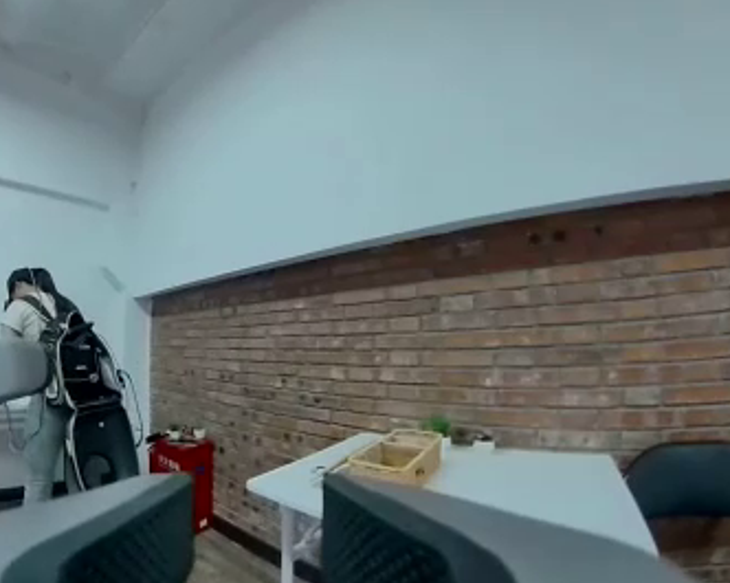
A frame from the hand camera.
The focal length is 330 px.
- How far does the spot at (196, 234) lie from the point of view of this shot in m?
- 1.60 m
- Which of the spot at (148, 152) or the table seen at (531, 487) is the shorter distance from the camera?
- the table seen at (531, 487)
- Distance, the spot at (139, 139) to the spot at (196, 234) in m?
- 1.40 m
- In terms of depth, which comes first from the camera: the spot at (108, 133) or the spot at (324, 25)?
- the spot at (324, 25)
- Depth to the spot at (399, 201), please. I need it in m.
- 1.09 m
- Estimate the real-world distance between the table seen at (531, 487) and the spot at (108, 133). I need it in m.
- 3.08 m
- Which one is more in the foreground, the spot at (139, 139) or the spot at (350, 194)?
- the spot at (350, 194)
